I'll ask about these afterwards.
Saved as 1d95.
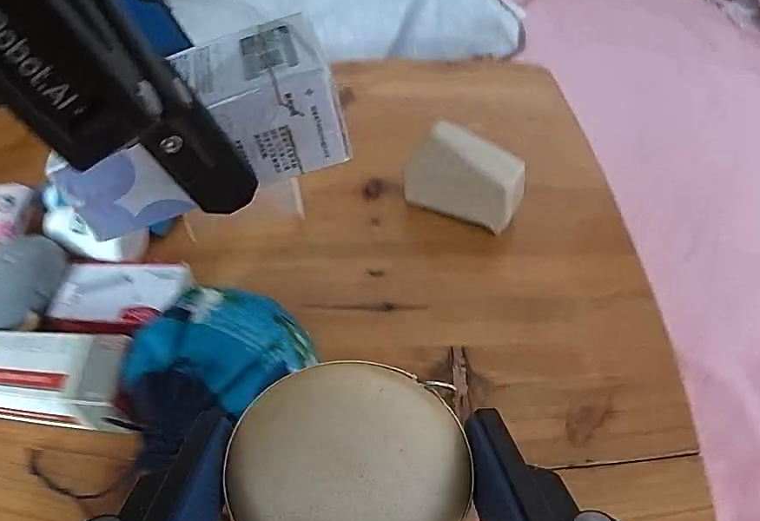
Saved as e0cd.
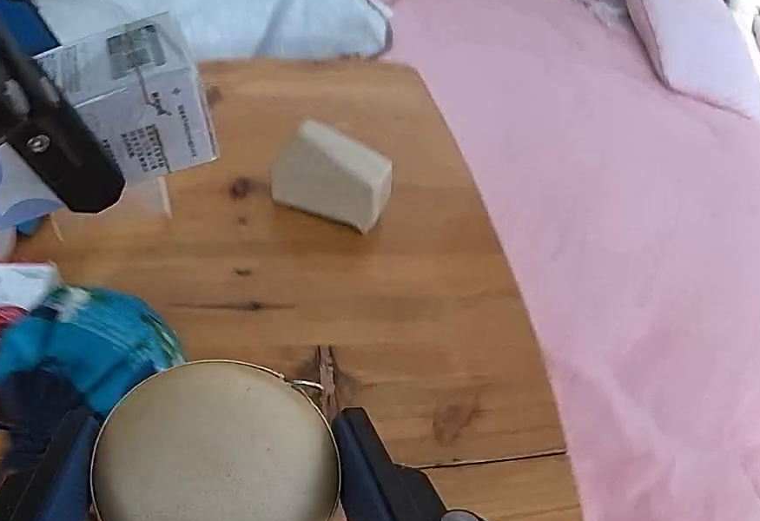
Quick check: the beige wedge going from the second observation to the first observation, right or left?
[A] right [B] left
A

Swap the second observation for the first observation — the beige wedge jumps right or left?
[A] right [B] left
A

